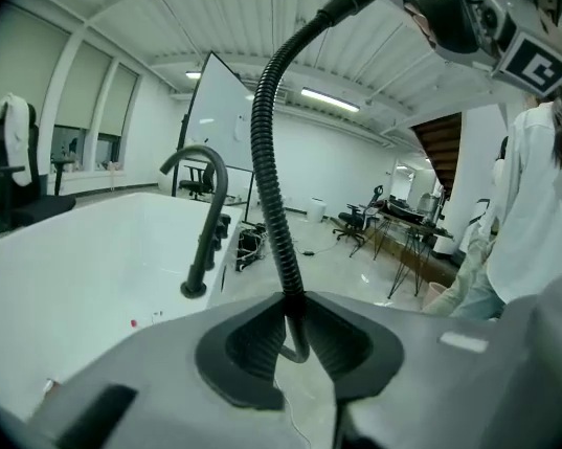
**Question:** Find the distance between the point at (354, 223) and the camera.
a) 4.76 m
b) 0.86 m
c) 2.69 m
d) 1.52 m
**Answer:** c)

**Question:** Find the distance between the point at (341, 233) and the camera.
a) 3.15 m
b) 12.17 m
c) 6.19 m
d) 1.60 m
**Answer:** a)

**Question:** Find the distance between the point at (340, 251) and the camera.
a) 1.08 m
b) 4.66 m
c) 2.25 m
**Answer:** c)

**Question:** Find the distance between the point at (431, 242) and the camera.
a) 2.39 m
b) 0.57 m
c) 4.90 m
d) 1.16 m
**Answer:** a)

